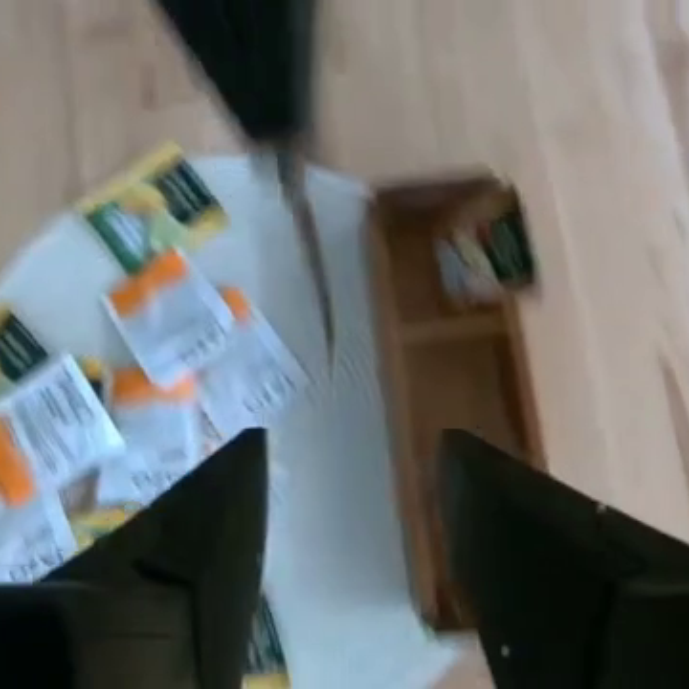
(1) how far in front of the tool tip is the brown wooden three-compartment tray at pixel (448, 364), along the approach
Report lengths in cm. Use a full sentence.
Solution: Along the gripper's pointing direction, the brown wooden three-compartment tray at pixel (448, 364) lies ahead of the fingertips by 26.2 centimetres.
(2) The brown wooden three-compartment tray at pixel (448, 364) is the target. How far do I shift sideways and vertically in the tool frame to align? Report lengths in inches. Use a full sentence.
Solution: In the end effector's frame, pointing the fingers straight at the brown wooden three-compartment tray at pixel (448, 364) calls for a shift of 3.1 inches right and 3.5 inches down.
